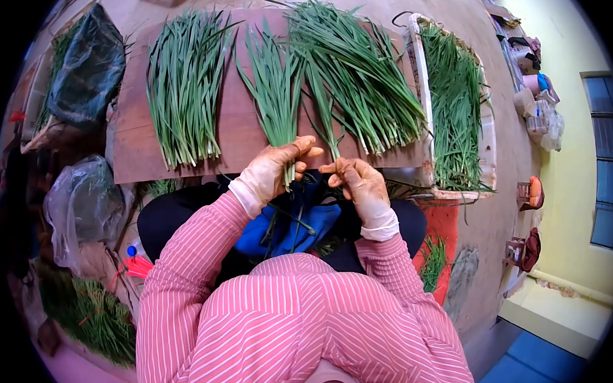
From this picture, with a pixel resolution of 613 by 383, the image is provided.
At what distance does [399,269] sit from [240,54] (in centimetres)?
52.6

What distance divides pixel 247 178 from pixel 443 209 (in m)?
1.108

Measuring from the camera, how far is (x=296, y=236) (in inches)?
19.58

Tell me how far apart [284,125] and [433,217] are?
0.987m

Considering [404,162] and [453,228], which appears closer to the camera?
[404,162]

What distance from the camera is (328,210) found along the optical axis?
21.95 inches

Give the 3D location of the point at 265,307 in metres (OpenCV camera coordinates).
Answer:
(-0.060, 0.165, 0.259)

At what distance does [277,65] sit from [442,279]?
138.9cm

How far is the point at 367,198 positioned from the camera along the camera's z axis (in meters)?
0.298

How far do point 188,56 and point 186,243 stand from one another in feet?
1.179

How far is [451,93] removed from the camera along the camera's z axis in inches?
22.89

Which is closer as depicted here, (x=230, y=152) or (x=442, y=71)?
(x=230, y=152)

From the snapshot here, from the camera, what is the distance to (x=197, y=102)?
31.6 cm

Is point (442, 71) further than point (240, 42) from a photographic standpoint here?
Yes

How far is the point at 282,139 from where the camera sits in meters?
0.341

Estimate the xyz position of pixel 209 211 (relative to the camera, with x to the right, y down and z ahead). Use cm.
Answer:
(-13.9, 2.8, 27.4)

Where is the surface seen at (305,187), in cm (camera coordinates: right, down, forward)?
(-0.2, -1.3, 66.2)

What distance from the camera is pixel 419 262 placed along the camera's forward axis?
0.923 meters

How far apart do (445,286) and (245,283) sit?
1.281 metres

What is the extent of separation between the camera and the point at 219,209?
0.892ft

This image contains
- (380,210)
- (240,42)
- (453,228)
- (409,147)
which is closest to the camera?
(380,210)

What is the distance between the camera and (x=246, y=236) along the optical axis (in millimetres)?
536

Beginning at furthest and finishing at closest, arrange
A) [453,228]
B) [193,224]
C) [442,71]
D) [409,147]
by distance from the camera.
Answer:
1. [453,228]
2. [442,71]
3. [409,147]
4. [193,224]
